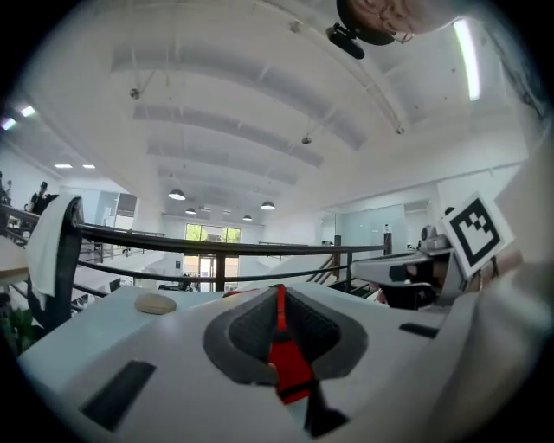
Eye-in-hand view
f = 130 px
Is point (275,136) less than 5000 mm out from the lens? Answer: yep
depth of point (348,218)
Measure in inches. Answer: ~203.5 in
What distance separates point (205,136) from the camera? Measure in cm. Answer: ~292.2 cm
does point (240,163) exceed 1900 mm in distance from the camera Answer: yep
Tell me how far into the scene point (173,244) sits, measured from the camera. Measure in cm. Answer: ~63.8 cm
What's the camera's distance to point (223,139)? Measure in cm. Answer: ~313.5 cm
